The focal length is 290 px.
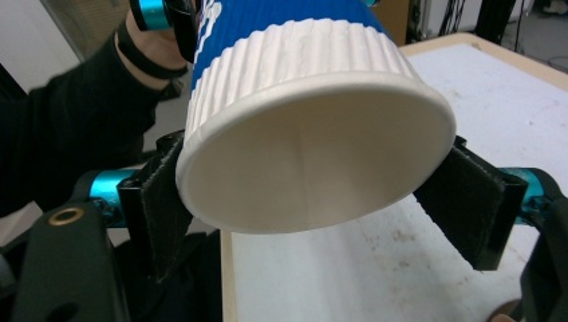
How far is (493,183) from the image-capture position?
0.231 feet

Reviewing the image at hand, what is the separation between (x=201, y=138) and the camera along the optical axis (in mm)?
63

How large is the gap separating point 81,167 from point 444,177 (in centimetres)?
38.6

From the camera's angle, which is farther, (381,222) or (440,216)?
(381,222)

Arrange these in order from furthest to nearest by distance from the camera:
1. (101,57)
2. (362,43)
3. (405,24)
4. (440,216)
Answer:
(405,24)
(101,57)
(440,216)
(362,43)

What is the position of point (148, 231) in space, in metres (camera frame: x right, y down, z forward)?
(-0.034, 0.018, 0.072)

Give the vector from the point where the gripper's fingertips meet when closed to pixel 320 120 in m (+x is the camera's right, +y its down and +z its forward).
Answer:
(0.000, -0.016, -0.043)

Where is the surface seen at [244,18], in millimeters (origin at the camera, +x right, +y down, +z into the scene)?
(-10, -36, 73)

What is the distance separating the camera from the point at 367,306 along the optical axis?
25.0 cm

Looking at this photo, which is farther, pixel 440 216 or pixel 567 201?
pixel 440 216

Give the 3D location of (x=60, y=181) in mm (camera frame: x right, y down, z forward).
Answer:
(-270, 26, 349)

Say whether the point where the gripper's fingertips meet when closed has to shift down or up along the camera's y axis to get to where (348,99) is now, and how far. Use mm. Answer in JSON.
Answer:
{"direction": "up", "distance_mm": 20}

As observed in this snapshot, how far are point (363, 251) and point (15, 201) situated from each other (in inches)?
15.13

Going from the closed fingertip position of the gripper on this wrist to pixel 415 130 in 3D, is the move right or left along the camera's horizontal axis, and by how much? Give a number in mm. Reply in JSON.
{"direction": "right", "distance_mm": 24}

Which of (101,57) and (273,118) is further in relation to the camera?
(101,57)

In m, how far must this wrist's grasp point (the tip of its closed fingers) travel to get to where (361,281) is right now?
0.197

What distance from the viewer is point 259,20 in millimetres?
70

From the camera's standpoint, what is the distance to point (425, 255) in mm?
275

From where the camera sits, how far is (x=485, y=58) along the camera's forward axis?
546 mm

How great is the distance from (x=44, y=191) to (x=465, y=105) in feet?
1.933

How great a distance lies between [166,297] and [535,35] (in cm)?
289.1

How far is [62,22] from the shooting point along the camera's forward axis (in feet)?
7.470

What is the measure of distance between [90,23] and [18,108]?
256.7 centimetres

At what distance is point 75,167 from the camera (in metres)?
0.340

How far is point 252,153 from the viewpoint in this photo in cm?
7.4

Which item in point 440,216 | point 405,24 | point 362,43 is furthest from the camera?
point 405,24

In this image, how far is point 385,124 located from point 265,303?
0.246 metres
